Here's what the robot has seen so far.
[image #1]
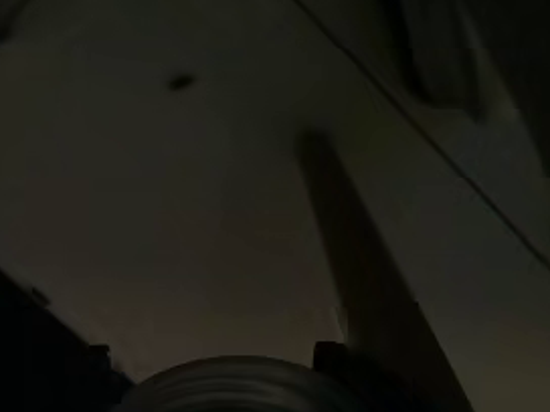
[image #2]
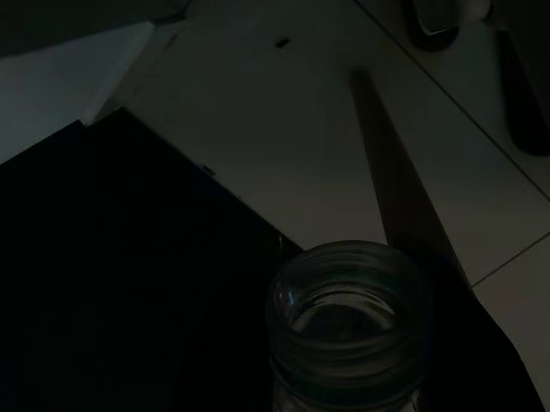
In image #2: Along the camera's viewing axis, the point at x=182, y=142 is sixty-six centimetres out.
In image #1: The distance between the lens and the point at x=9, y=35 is fifty-eight centimetres.
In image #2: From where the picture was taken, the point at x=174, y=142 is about sixty-six centimetres away.
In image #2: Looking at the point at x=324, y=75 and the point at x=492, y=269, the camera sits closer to the point at x=324, y=75.
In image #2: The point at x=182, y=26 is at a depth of fifty-seven centimetres.
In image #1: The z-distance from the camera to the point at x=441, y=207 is sixty-three centimetres.
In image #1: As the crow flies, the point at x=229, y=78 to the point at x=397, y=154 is thirteen centimetres.
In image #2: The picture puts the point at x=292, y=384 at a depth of eight centimetres.
